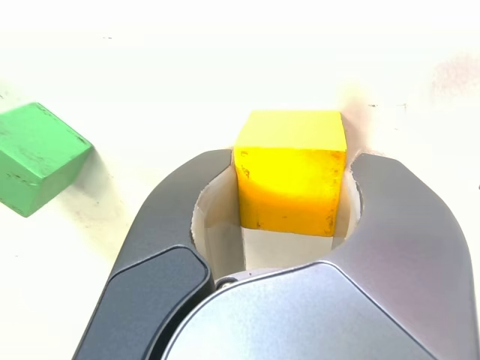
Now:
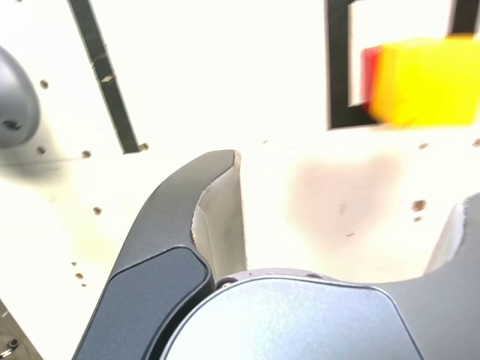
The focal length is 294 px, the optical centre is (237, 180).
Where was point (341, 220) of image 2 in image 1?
hidden
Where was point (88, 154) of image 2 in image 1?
out of view
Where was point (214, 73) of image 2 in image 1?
out of view
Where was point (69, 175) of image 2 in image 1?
out of view
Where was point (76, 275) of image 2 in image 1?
out of view
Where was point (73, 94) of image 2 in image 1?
out of view
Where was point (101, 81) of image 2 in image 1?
out of view
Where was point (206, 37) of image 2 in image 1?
out of view
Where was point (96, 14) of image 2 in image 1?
out of view
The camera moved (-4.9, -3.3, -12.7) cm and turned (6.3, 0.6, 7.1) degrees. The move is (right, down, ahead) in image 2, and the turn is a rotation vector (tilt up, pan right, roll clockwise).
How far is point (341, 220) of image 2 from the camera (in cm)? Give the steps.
Match in image 1: hidden, so can't triangulate
Estimated depth ≈ 27.5 cm
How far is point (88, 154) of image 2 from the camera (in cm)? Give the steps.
Match in image 1: out of view, so can't triangulate
Estimated depth ≈ 28.7 cm
